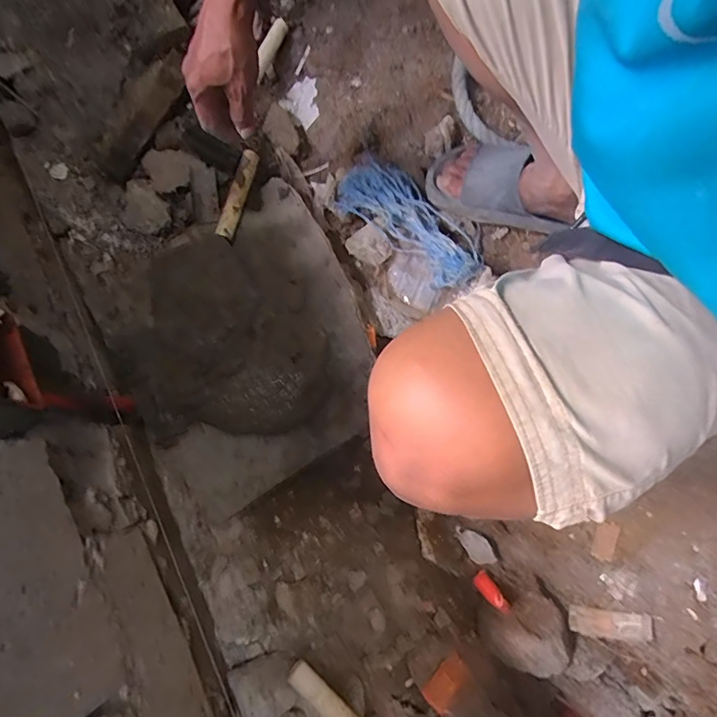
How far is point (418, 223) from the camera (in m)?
0.68
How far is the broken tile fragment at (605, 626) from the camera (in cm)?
59.3
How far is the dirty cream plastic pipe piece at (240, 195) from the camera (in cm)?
70.6
